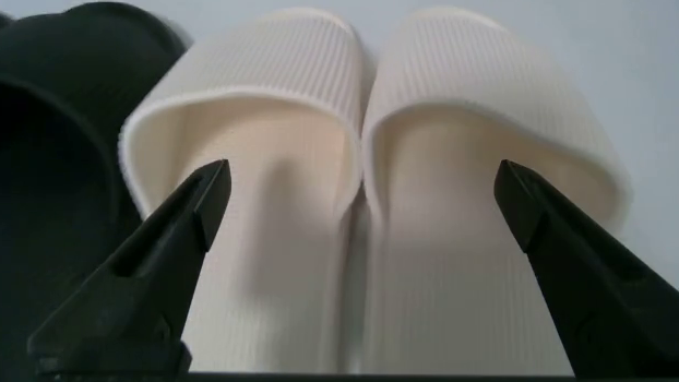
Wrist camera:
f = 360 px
Depth-wise, the spot at (82, 330) or the spot at (345, 189): which comes first?
spot at (82, 330)
What is the depth value of the spot at (14, 326), in m? Number only.
0.140
what is distance of the spot at (24, 177) to the camera
Use m. Number only.
0.171
What depth would a depth sensor at the camera report for the spot at (271, 172), in m? Number only.
0.183
From where this photo was taken, how far away is the spot at (115, 337), in m? Number only.
0.061
What depth does the camera see the spot at (408, 276) at, in m? Number only.
0.164
